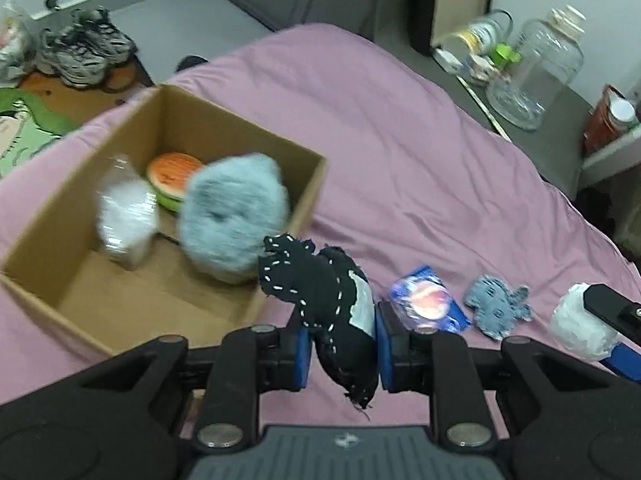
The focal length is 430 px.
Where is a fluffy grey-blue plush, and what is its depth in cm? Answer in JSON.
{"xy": [230, 218], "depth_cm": 29.1}
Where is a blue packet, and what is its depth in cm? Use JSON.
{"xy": [424, 303], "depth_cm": 36.2}
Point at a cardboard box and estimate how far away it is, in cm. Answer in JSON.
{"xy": [65, 303], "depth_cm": 27.2}
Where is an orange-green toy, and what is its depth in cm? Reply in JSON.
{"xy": [173, 172], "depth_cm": 33.5}
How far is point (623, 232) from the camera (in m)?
0.809
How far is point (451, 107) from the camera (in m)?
0.556
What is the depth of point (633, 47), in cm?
75.5
